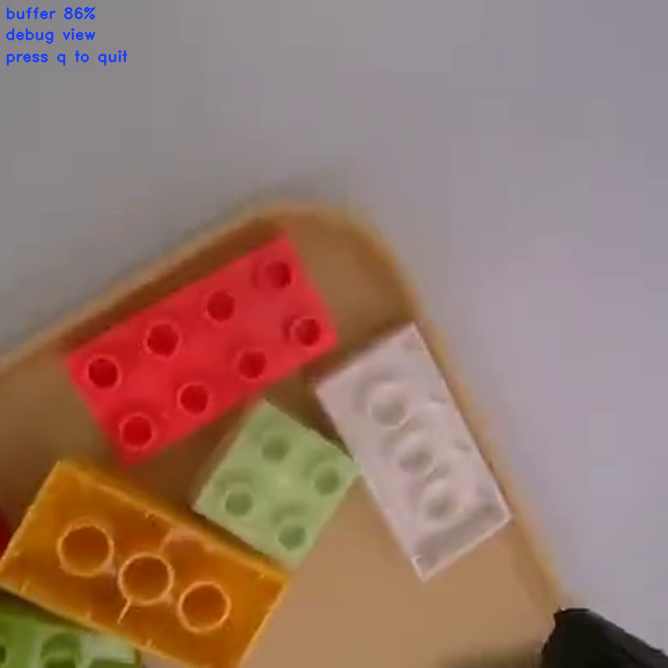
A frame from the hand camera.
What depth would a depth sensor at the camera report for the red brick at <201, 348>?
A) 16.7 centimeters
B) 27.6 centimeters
A

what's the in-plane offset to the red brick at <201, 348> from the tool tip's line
1.2 centimeters to the left / 1.2 centimeters up.

